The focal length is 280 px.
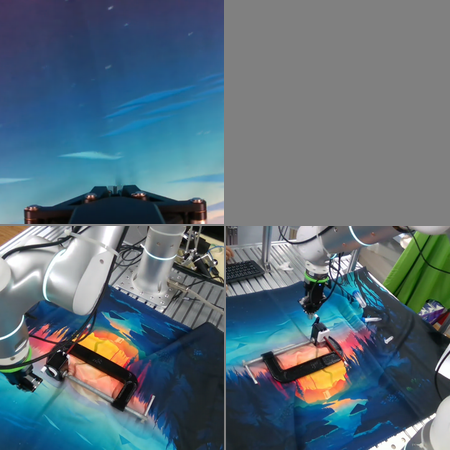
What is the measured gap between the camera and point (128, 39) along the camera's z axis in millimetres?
288

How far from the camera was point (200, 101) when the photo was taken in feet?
0.980

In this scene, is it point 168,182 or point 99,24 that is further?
point 168,182

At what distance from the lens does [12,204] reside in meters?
0.301

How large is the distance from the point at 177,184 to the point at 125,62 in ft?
0.474

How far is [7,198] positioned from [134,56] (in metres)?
0.201

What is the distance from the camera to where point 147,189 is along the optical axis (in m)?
0.306

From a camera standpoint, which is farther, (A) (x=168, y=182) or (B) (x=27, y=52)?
(A) (x=168, y=182)

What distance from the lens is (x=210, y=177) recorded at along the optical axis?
0.308 meters

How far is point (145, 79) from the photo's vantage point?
29.3 cm

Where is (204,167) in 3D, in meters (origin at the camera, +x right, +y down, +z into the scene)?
(0.102, 0.060, 0.306)

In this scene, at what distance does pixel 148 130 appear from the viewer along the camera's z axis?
0.299 metres

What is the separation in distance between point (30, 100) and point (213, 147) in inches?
7.92

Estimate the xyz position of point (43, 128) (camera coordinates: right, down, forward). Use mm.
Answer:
(-71, 17, 294)

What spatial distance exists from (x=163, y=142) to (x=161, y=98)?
48mm

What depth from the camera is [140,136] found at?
0.983 feet

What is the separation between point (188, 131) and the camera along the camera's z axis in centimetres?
30.2

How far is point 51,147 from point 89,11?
14.4 cm

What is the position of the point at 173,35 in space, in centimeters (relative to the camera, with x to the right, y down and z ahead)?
(6.3, -7.8, 28.9)

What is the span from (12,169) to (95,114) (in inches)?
4.12
